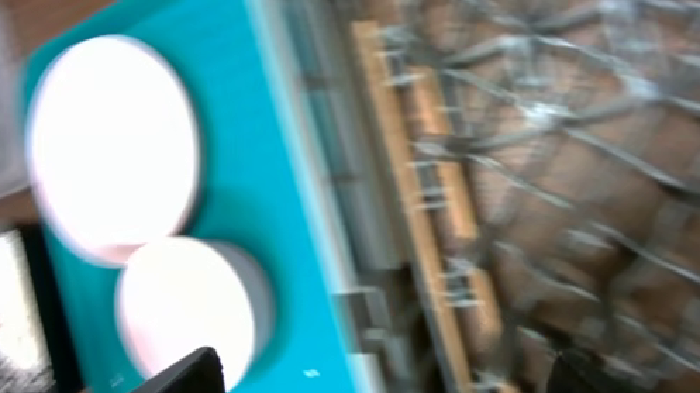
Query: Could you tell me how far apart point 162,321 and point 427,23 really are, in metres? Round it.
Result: about 0.30 metres
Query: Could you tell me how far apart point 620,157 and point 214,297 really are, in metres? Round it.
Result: about 0.29 metres
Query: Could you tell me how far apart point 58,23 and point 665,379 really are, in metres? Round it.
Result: about 0.54 metres
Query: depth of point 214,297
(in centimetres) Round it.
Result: about 36 centimetres
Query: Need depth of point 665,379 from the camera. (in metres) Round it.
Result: about 0.24 metres
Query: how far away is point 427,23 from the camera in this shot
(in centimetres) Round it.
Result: about 28 centimetres
